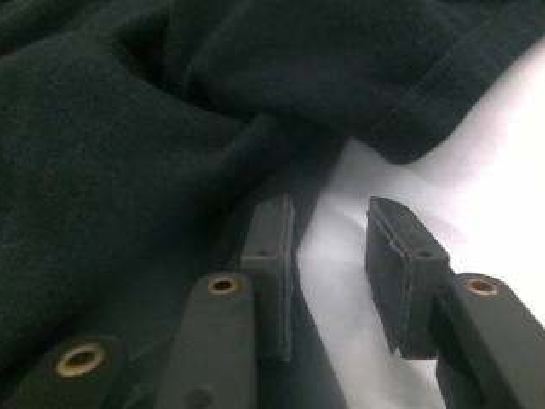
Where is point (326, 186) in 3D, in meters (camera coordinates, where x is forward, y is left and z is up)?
(0.153, -0.022, 0.007)

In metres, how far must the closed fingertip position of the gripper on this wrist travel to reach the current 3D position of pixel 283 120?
0.042

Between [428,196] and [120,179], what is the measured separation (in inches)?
4.09

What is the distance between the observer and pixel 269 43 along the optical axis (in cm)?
12.9

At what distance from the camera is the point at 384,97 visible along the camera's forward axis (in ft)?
0.376

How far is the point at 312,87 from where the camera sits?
119 millimetres

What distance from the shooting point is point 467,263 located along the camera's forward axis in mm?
116

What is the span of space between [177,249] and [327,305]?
5.7 cm

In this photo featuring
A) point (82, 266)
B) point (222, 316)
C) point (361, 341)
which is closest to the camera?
point (222, 316)

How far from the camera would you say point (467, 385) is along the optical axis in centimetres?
6.2

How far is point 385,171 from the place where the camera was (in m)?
0.145

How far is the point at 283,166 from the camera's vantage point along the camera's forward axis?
5.58 inches

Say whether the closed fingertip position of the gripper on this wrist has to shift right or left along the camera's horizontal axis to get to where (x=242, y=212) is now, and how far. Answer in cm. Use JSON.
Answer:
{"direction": "left", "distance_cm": 2.6}

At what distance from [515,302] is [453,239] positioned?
0.226 ft

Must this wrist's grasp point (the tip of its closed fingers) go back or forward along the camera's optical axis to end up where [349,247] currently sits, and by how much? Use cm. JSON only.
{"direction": "forward", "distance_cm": 2.9}

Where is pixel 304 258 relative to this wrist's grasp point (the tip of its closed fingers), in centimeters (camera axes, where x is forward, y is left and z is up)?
(2.8, 0.4, -1.4)

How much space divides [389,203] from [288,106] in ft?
0.156

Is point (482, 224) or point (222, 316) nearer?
point (222, 316)

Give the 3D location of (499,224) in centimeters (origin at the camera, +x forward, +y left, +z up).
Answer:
(12.6, -8.1, -0.7)

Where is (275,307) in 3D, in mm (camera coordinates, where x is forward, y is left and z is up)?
(77, -1, -21)

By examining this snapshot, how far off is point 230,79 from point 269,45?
0.063 feet

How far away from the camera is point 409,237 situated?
0.079m

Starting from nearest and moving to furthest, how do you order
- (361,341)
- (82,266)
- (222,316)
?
(222,316) → (82,266) → (361,341)

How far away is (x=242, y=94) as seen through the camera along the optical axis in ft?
0.435

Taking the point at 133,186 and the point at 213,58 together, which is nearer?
the point at 133,186

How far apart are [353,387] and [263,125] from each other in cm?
9.1

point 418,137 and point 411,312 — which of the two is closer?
point 411,312
